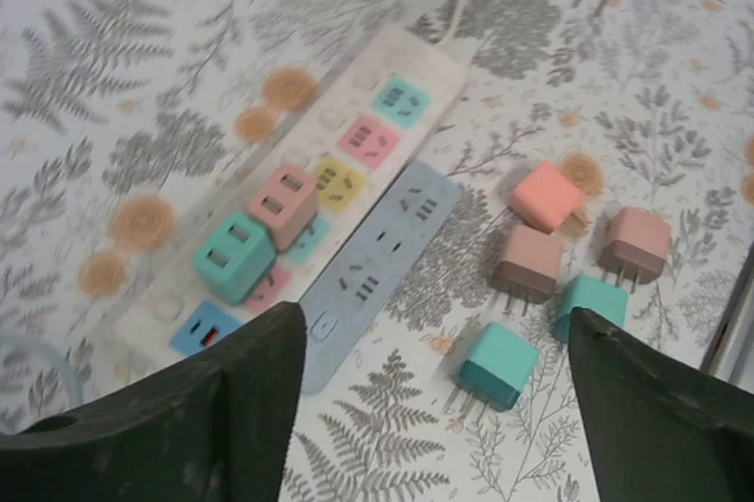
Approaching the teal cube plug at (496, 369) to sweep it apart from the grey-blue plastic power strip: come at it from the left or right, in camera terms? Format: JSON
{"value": "left"}

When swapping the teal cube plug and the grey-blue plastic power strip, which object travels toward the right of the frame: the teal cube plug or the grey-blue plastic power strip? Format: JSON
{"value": "the grey-blue plastic power strip"}

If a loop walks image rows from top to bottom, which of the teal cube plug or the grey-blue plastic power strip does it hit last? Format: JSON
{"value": "the teal cube plug"}

